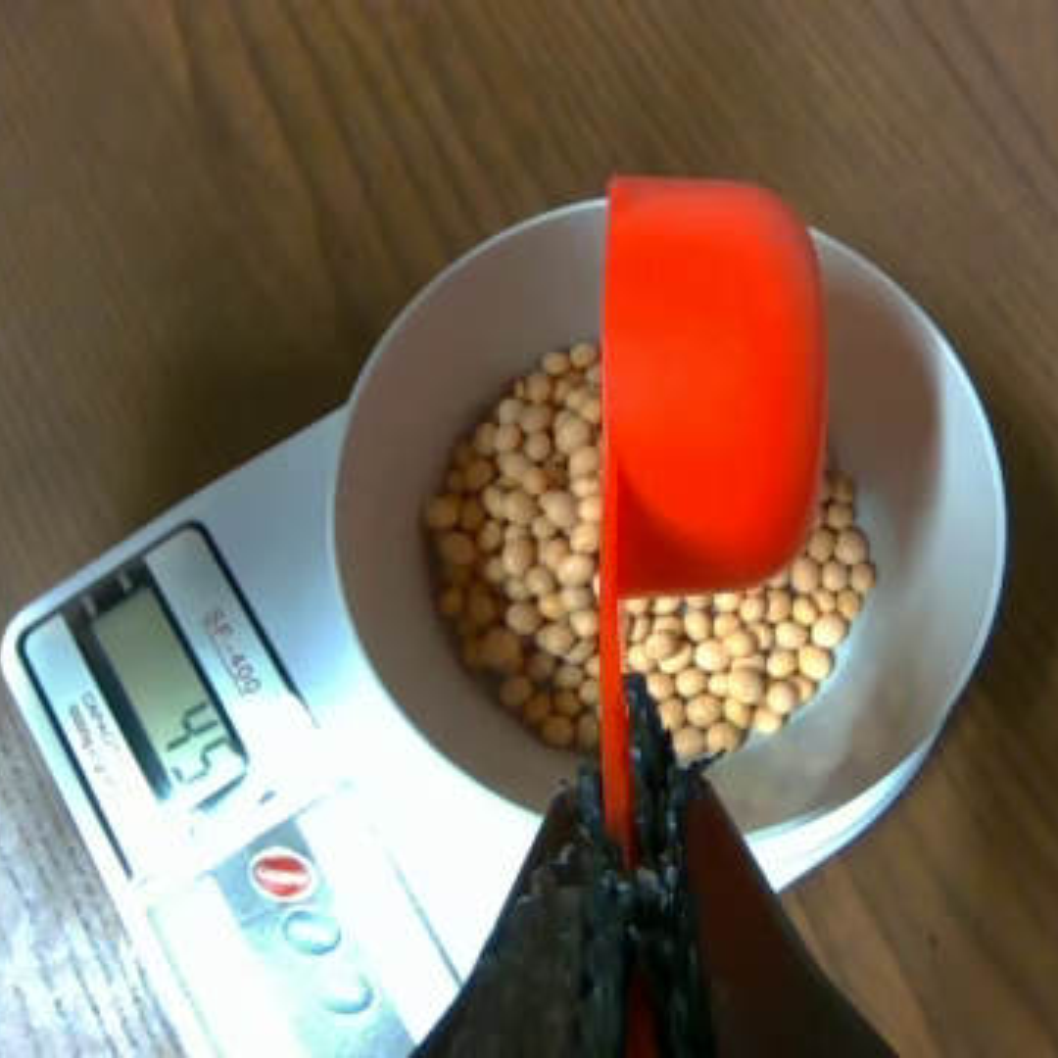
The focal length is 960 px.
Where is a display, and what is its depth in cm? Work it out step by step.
Position in the image: (195, 750)
Edges: (112, 610), (211, 790)
Size in the image = √((211 - 112)² + (790 - 610)²) = 205 px
Actual size ≈ 5.0 cm
Depth = focal length × actual size / size in the image = 960 × 5.0 / 205 = 23.4 cm
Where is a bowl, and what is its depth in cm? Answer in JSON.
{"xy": [509, 307], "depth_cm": 19.3}
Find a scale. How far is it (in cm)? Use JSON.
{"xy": [307, 853], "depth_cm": 21.6}
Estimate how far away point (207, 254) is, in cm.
27.1
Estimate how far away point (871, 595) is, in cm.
20.2
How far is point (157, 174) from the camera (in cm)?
27.7
